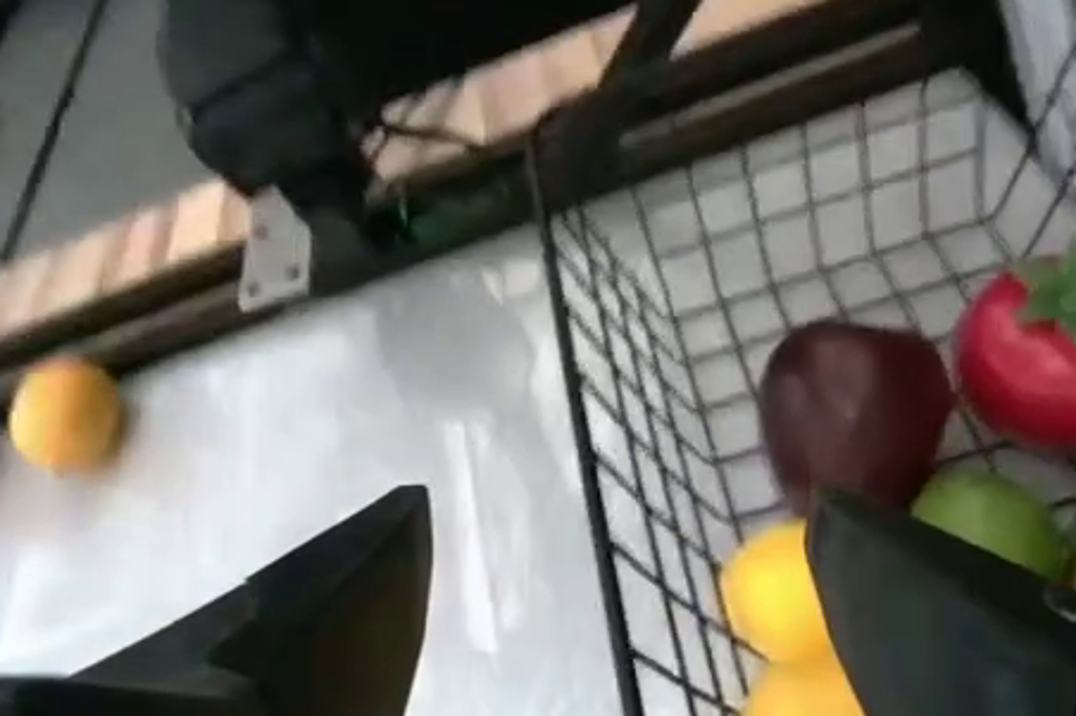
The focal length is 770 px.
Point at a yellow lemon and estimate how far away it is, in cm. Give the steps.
Position in the image: (67, 405)
Edge pixels: (48, 470), (85, 362)
Span in the image = sqrt((85 - 48)^2 + (470 - 362)^2) = 114 px
Physical span: about 6.8 cm
Distance from the camera = focal length * physical span / span in the image = 770 * 6.8 / 114 = 45.9 cm
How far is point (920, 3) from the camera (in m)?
0.436
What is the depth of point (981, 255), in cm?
34.9
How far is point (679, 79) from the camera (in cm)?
46.7
